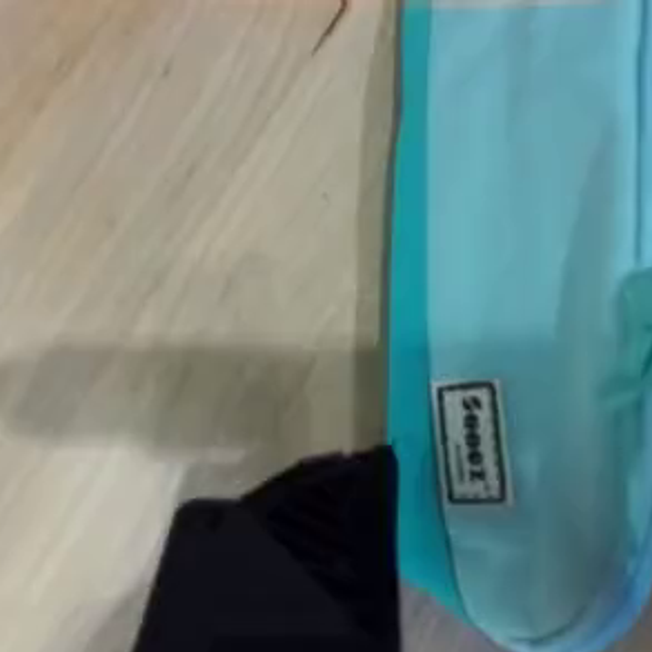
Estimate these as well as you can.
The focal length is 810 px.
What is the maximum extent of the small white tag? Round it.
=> 3 centimetres or so.
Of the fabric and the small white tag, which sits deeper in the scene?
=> Probably the small white tag.
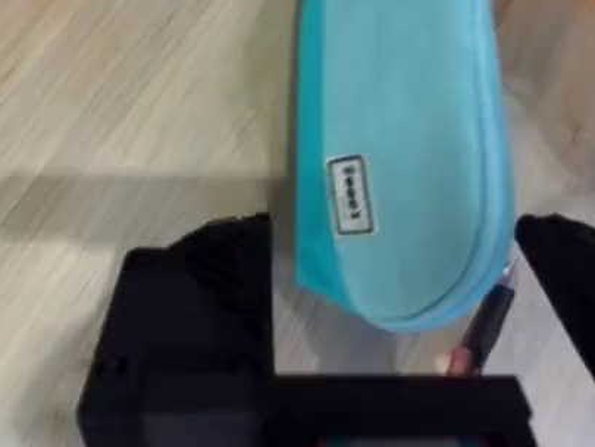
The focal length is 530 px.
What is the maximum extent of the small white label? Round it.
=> 3 centimetres or so.
